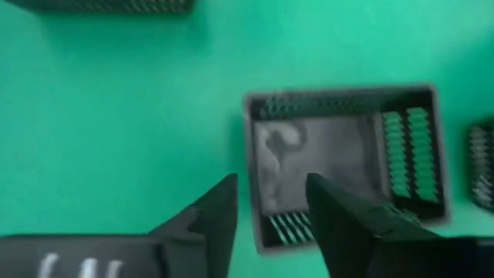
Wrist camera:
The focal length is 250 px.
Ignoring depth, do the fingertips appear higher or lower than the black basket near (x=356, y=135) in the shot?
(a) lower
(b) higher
(a) lower
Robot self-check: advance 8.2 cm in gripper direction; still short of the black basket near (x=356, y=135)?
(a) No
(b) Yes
(b) Yes
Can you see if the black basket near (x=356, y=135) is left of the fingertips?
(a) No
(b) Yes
(a) No
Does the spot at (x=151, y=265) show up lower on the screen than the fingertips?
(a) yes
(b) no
(a) yes
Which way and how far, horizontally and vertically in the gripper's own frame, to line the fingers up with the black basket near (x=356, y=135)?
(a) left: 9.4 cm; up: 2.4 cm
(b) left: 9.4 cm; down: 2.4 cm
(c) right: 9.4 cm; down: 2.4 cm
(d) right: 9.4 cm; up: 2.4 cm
(c) right: 9.4 cm; down: 2.4 cm
